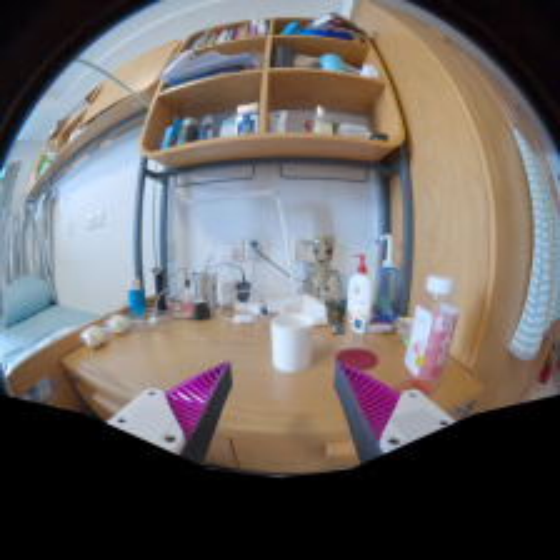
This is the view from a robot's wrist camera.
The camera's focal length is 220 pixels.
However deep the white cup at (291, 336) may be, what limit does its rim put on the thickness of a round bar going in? About 7.0 cm.
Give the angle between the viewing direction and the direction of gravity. About 80 degrees.
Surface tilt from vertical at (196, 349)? About 90 degrees.
